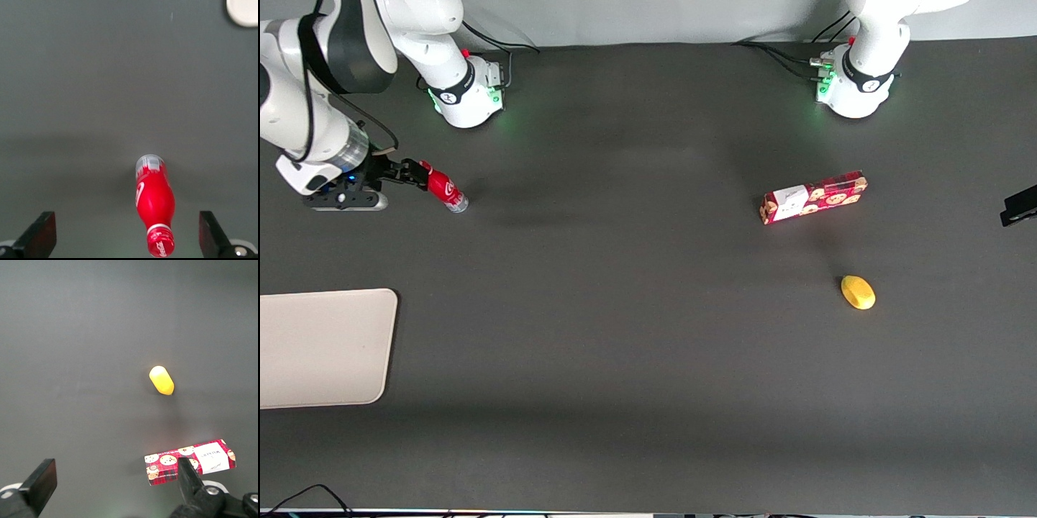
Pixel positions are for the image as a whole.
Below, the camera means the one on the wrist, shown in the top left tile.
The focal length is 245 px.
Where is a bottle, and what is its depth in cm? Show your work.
Location: (153, 208)
Edges: (136, 206), (174, 206)
Apparent span = 174 - 136 = 38 px
Real span ~ 4.8 cm
Depth = focal length * real span / apparent span = 245 * 4.8 / 38 = 30.9 cm
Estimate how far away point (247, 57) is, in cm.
37.0
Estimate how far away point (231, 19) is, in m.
0.353
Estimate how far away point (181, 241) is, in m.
0.470
